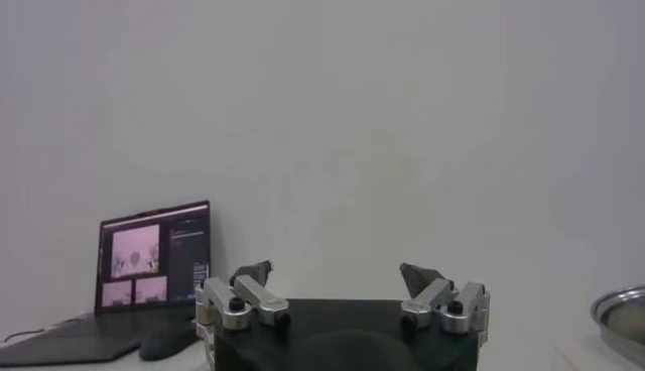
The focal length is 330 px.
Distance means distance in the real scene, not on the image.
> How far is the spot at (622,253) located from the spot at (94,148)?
128.6 centimeters
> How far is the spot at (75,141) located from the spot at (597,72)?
132.9 centimeters
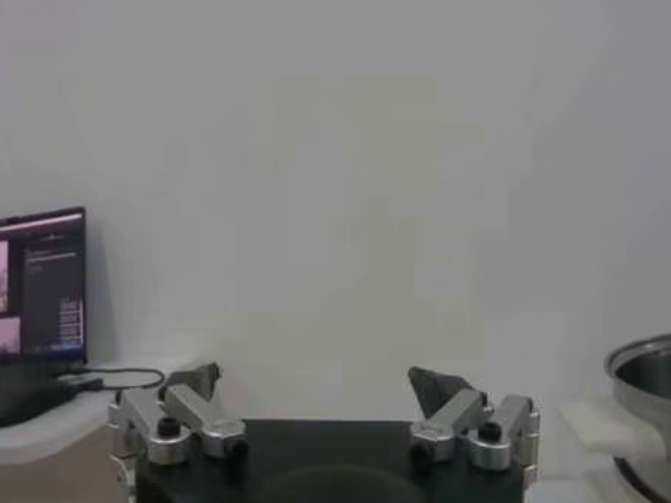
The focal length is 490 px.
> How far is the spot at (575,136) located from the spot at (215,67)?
53.3 centimeters
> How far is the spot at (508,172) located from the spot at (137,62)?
60.6 centimeters
